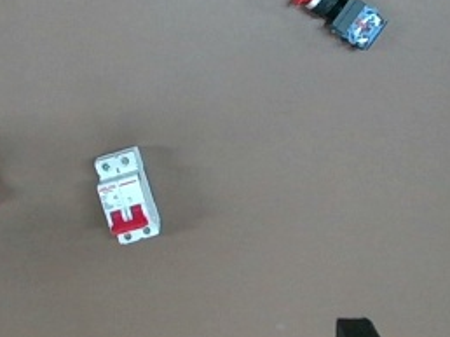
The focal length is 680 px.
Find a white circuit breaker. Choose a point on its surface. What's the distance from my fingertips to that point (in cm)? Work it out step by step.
Where the fingertips would meet: at (137, 332), depth ≈ 16.4 cm
White circuit breaker: at (126, 189), depth ≈ 56.4 cm
Ahead = object depth − fingertip depth = 56.4 − 16.4 = 40.0 cm
Right of the fingertips ≈ -3.5 cm
Down from the fingertips ≈ 2.6 cm
Straight-line distance = √(ahead² + right² + down²) = √(40.0² + (-3.5)² + 2.6²) = 40.2 cm
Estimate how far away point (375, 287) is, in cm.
63.0
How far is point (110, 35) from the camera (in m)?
0.617
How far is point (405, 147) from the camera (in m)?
0.620
